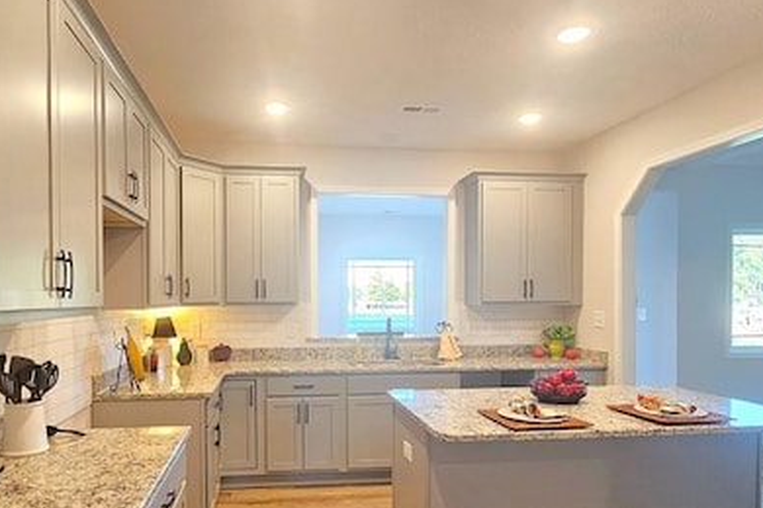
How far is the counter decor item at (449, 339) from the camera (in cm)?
466.0
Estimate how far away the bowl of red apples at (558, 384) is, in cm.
271.1
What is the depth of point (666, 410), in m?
2.458
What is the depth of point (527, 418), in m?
2.426
